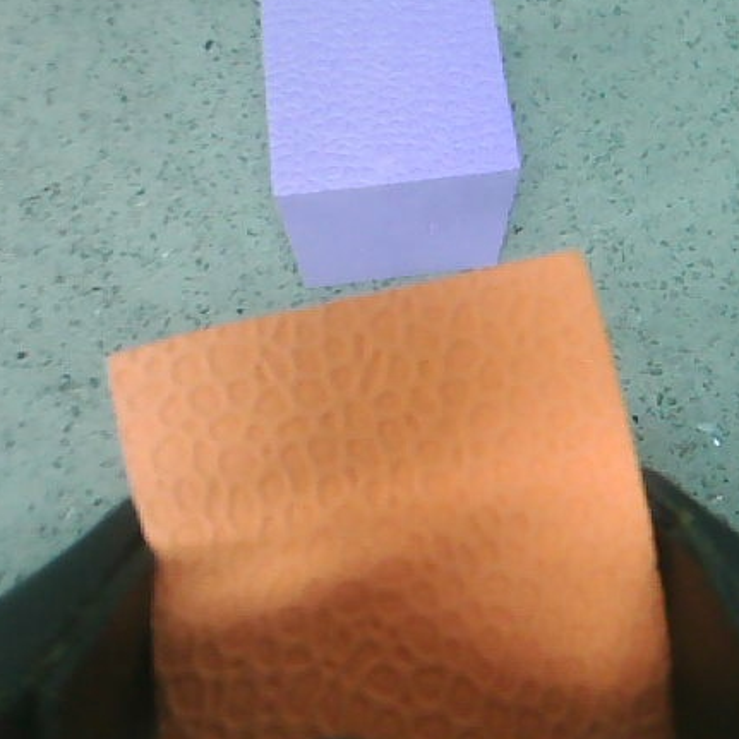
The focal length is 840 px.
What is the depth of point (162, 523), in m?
0.092
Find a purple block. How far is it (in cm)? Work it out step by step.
Pixel: (395, 156)
Edge pixels: (269, 142), (509, 115)
Span in pixels = √((509 − 269)² + (142 − 115)²) = 242 px
True span ≈ 6.0 cm
Depth = focal length × true span / span in pixels = 840 × 6.0 / 242 = 20.8 cm
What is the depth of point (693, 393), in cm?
24.5
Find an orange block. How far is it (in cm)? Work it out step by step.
Pixel: (388, 484)
Edge pixels: (156, 574), (645, 509)
Span in pixels = √((645 − 156)² + (574 − 509)²) = 493 px
True span ≈ 5.5 cm
Depth = focal length × true span / span in pixels = 840 × 5.5 / 493 = 9.4 cm
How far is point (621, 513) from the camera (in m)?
0.095
